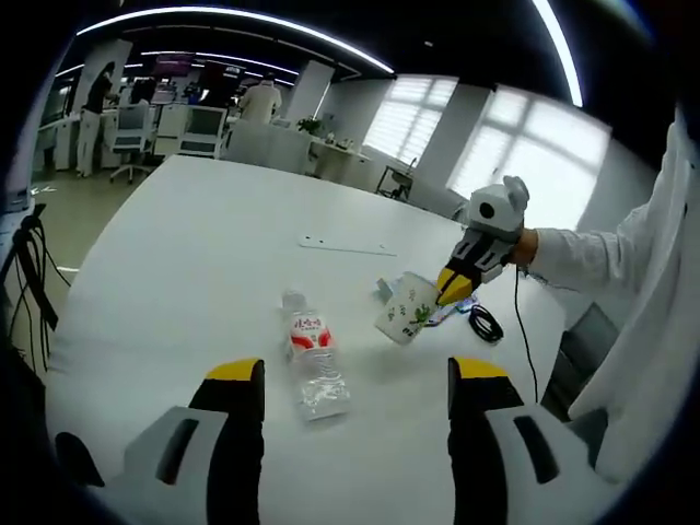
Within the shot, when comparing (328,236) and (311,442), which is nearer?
(311,442)

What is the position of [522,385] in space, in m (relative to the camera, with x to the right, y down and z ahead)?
(0.383, 0.290, 0.369)

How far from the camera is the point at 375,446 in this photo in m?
0.20

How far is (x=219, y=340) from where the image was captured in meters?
0.24

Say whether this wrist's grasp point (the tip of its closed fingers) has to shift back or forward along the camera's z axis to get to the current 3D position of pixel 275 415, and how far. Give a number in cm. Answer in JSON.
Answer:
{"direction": "forward", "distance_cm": 6.9}

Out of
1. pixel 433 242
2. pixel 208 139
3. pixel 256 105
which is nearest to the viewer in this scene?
pixel 433 242

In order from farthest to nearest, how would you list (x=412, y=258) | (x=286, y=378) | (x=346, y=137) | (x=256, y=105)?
(x=346, y=137) > (x=256, y=105) > (x=412, y=258) > (x=286, y=378)

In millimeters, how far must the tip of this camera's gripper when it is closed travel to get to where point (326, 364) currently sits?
123

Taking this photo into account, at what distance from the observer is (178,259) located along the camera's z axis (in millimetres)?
302

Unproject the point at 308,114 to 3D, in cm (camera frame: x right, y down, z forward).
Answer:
(-119.8, -367.9, 491.7)

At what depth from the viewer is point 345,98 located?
16.781 ft

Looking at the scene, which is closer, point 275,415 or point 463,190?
point 275,415

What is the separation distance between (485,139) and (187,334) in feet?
10.64

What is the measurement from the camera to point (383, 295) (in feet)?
1.53

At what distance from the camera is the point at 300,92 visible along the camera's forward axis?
4.42 metres

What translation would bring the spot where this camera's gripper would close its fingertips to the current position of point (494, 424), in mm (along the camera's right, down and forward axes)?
(48, 4, -74)

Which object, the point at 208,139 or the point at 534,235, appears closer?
the point at 534,235

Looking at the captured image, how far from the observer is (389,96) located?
12.543 feet

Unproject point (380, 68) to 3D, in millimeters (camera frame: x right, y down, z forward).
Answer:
(494, -3986, 3560)

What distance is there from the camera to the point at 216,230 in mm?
410

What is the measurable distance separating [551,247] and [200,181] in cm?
87.0

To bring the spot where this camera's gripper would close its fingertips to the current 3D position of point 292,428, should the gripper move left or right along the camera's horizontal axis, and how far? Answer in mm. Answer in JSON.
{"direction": "left", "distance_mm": 65}

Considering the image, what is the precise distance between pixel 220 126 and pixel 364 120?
3.64m

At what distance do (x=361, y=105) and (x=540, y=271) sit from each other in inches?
220.14

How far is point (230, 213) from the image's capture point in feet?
1.59

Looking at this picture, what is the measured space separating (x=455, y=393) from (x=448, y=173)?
320.6 centimetres

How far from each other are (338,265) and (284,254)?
0.12 meters
